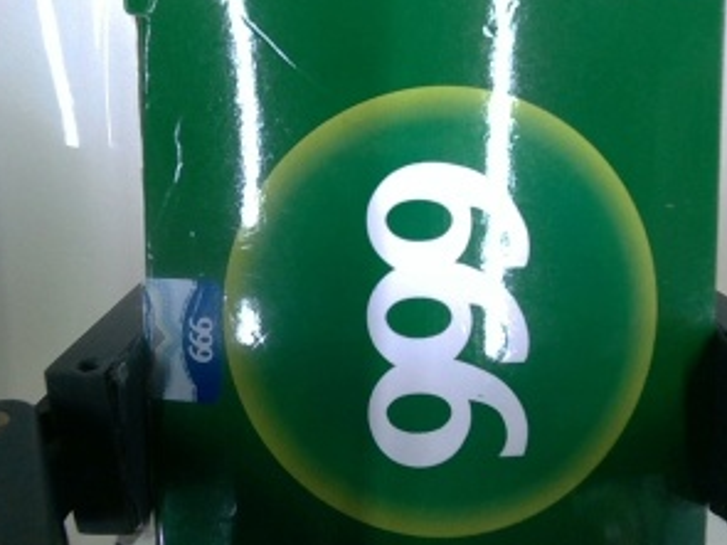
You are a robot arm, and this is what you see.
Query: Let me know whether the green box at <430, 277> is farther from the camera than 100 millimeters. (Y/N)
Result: N
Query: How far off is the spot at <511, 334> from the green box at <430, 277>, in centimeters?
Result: 1.4 centimeters
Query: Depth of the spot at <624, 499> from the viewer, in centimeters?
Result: 7.7 centimeters
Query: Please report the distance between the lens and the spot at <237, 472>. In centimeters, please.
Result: 7.4 centimeters
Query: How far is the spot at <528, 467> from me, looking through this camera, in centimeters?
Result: 7.5 centimeters
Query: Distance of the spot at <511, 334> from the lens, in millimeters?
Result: 73 millimeters
